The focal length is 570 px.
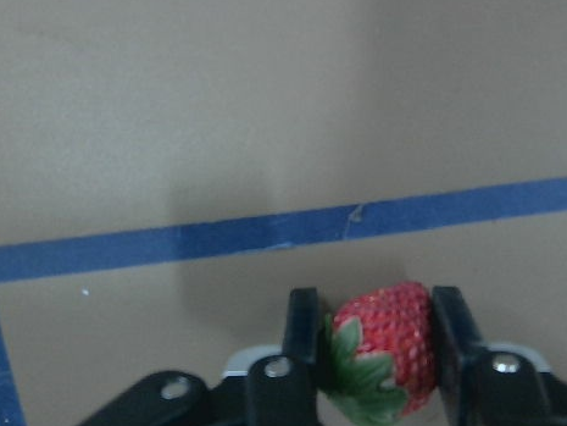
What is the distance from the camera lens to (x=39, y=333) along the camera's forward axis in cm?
15.7

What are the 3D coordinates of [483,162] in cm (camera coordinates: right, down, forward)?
(5.3, -1.3, 14.8)

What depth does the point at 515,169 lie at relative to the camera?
0.149 meters

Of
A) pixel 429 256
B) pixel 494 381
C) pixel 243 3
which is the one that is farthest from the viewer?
pixel 429 256

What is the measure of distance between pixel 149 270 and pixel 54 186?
31 mm

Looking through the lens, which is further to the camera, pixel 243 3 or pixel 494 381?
pixel 243 3

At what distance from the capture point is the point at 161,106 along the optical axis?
14.0cm

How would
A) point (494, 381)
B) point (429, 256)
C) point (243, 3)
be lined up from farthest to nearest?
point (429, 256), point (243, 3), point (494, 381)

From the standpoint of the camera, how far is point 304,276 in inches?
6.12

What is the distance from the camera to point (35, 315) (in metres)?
0.155

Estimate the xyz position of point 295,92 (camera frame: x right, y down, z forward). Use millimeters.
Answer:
(3, -30, 140)

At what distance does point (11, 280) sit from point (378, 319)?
0.306 feet

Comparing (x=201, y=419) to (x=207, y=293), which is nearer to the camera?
(x=201, y=419)

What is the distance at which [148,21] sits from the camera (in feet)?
0.440

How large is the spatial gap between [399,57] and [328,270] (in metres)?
0.059

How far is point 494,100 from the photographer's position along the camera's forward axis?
0.143m

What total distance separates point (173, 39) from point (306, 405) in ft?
0.288

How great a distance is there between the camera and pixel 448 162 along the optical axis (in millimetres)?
147

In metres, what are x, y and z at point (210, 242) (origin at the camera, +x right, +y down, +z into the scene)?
(-0.019, 0.008, 0.151)

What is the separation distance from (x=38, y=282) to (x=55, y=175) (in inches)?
1.14

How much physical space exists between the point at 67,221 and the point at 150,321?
0.111ft

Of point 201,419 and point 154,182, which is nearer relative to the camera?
point 201,419

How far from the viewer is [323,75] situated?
139mm
